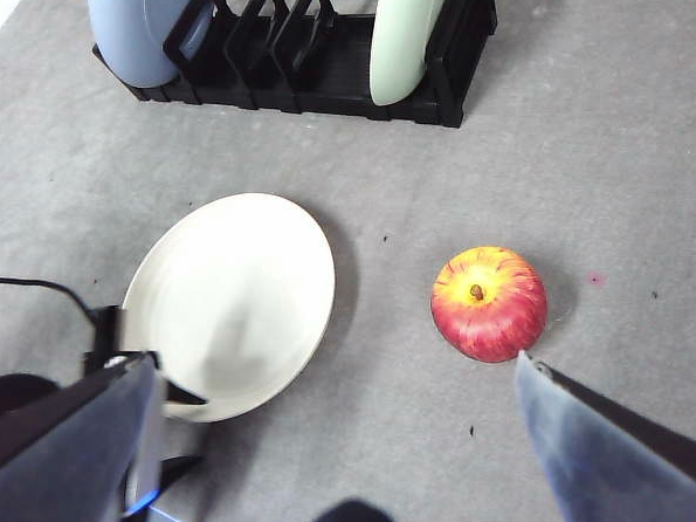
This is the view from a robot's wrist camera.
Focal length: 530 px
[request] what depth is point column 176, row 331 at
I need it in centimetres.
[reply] about 46.9 cm
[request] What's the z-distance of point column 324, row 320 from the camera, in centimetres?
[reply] about 40.1 cm
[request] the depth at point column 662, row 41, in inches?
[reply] about 16.7 in
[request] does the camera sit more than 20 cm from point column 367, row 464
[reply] yes
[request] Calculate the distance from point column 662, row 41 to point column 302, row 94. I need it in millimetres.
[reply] about 308 mm
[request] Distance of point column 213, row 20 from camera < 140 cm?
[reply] yes
